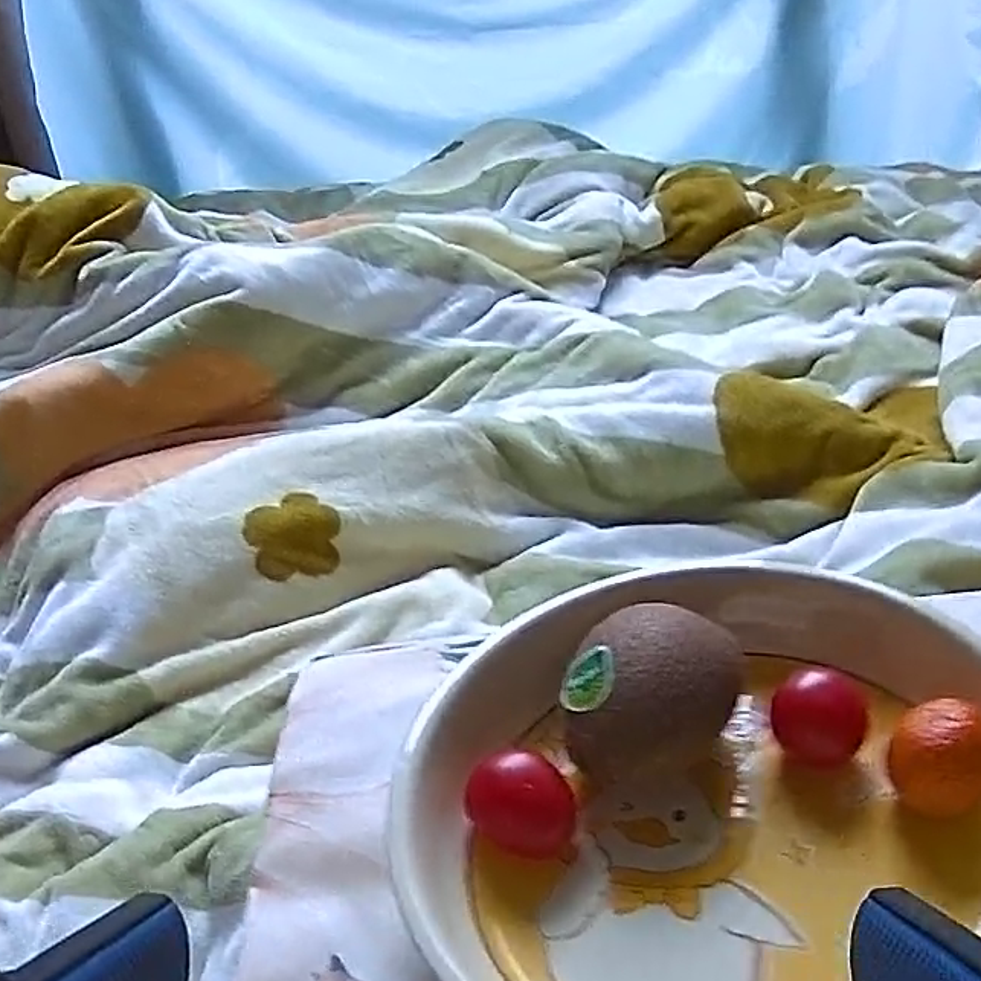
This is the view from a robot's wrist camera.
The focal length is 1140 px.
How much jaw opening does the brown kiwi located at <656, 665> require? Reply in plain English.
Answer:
To grasp the brown kiwi located at <656, 665>, the gripper must open about 5.6cm.
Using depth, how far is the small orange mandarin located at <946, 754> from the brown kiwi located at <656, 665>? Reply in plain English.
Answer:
The estimated distance from the brown kiwi located at <656, 665> to the small orange mandarin located at <946, 754> is 8.6cm.
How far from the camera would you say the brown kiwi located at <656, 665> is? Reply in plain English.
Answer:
Judging by eye, the brown kiwi located at <656, 665> is 31.9cm from the camera.
